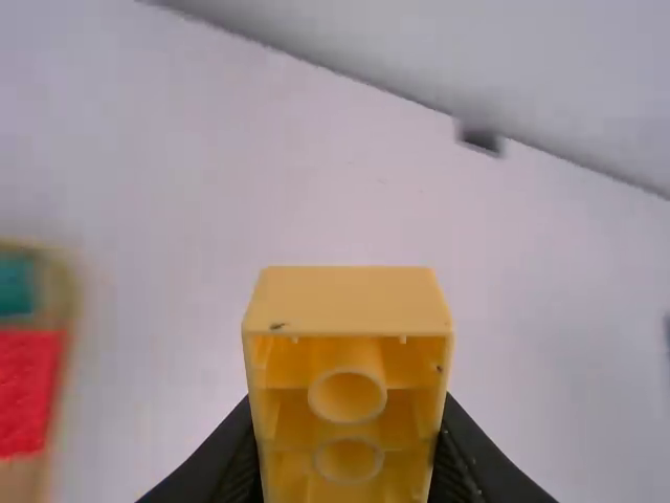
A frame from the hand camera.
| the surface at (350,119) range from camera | 38 cm. |
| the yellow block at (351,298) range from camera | 6 cm. |
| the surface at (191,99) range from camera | 31 cm. |
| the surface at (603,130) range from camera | 50 cm. |
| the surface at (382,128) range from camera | 40 cm. |
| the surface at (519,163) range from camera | 49 cm. |
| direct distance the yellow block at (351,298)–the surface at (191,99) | 30 cm. |
